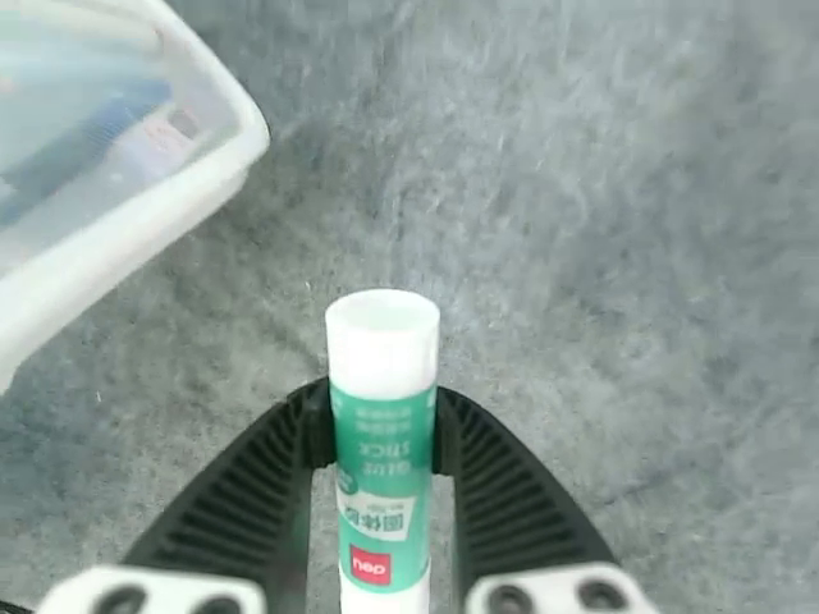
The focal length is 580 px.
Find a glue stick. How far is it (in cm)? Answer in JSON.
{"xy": [381, 331], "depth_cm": 11.0}
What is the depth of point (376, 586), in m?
0.131
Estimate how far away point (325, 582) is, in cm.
28.5
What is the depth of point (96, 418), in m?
0.261
